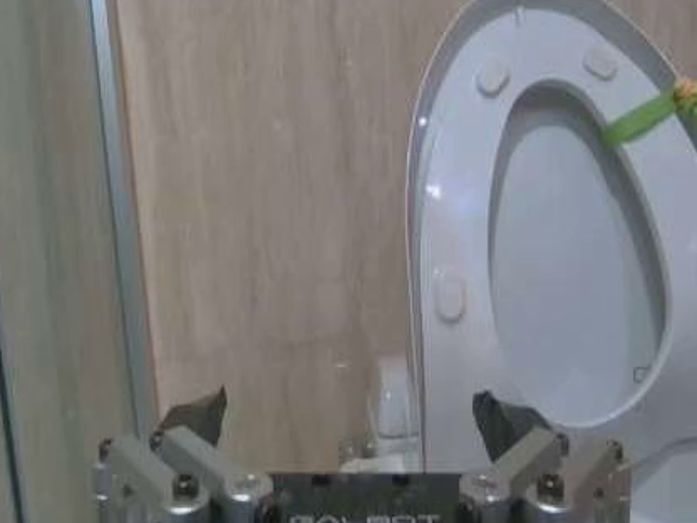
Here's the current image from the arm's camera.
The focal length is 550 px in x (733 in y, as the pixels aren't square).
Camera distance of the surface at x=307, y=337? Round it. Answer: The surface at x=307, y=337 is at a depth of 37 inches.
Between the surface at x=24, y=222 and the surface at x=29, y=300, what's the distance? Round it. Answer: Straight-line distance, the surface at x=24, y=222 to the surface at x=29, y=300: 3 inches.
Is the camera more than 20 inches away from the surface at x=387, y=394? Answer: yes
